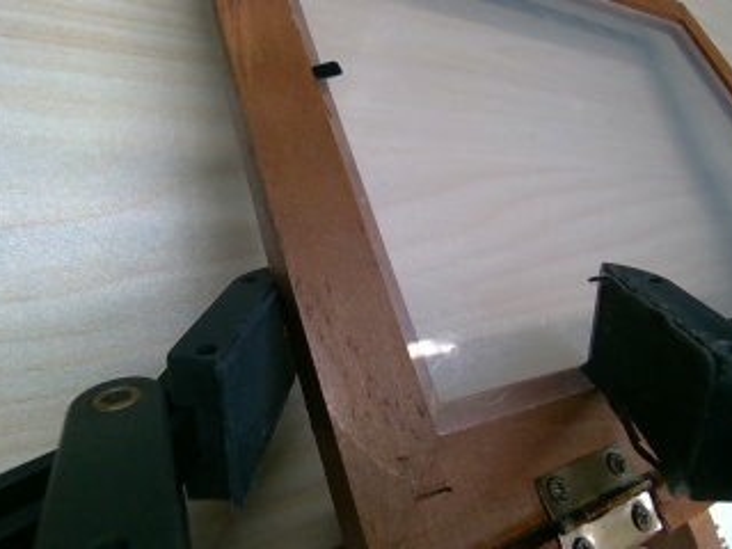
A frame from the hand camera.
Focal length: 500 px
From the viewpoint of this photo, the point at (273,467) is 109 millimetres away.
The small brass hinge at (591,504) has a depth from the camera of 82 millimetres.
Comparing the point at (300,307) and the point at (666,147), the more distant object is the point at (666,147).
Along the camera's viewing axis, the point at (81,385) is 100 millimetres out.
The point at (129,165) appears at a camera distance of 119 millimetres.
